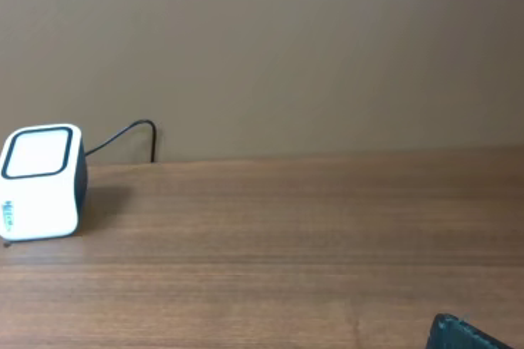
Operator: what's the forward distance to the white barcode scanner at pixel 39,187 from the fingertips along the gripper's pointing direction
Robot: 34.8 cm
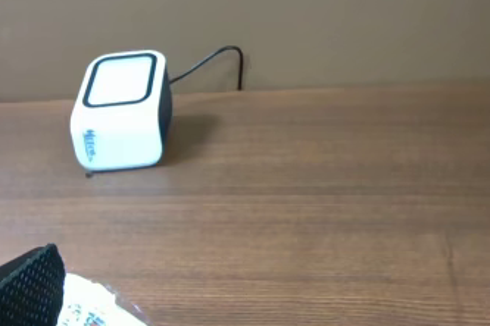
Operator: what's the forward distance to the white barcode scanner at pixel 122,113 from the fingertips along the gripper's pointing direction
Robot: 34.9 cm
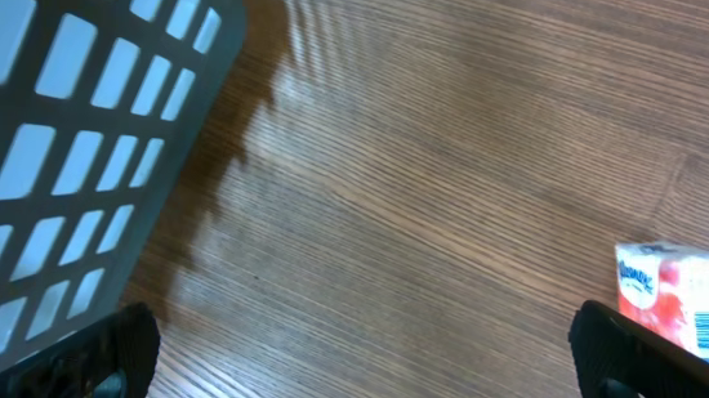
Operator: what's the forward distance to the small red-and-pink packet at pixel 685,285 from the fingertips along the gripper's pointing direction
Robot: 5.7 cm
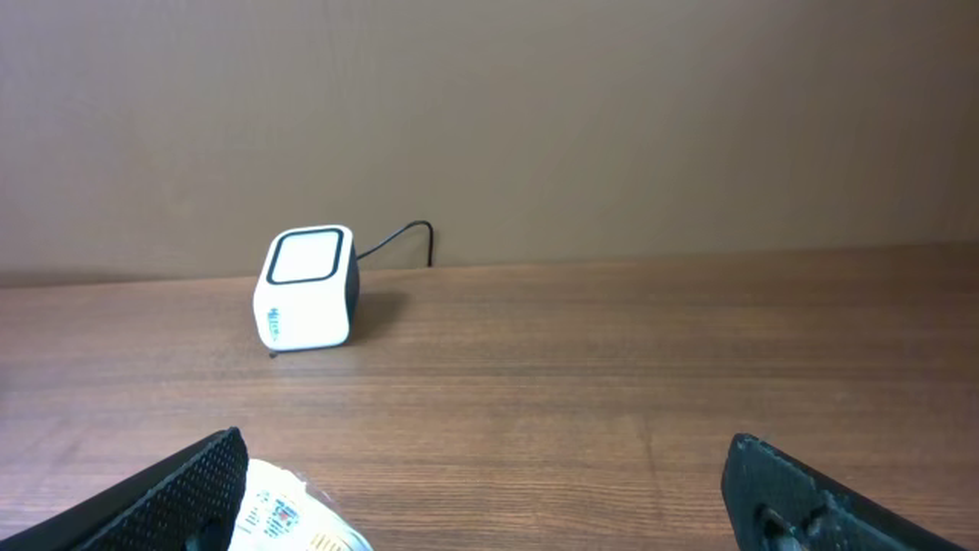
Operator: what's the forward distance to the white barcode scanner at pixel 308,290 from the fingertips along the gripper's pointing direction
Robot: 35.1 cm
